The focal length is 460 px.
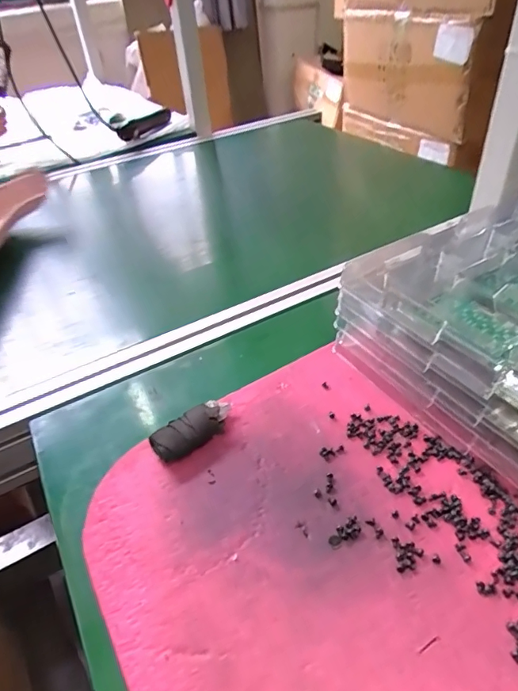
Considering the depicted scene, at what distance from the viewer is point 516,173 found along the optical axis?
0.53 metres

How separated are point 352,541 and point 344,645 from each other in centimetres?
6.2

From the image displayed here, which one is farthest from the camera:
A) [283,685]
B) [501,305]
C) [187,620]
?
[501,305]

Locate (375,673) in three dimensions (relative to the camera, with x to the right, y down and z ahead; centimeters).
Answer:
(6.4, 17.8, 25.1)

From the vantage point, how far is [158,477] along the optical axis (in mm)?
353

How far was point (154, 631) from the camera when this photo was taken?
274 millimetres

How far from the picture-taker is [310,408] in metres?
0.39

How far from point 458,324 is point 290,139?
1.05 metres

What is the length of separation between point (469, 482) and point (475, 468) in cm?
1.3

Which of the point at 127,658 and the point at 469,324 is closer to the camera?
the point at 127,658

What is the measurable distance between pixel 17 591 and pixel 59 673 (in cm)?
18.0

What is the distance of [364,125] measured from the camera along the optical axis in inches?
66.25

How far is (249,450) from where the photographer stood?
36.7 cm

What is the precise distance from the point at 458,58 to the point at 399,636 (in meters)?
1.46

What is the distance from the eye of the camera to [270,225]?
1468mm

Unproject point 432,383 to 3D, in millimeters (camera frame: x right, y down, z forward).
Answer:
(136, 29, 360)

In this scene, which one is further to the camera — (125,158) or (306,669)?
(125,158)

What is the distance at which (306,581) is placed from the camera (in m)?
0.29

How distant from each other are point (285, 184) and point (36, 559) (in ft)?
3.79

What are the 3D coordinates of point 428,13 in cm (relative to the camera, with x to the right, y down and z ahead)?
(46.1, -90.3, 125.7)

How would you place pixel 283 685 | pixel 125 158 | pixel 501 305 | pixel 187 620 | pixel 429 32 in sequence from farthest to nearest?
pixel 429 32
pixel 125 158
pixel 501 305
pixel 187 620
pixel 283 685

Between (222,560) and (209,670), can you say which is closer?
(209,670)

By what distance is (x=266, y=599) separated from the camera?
283 millimetres
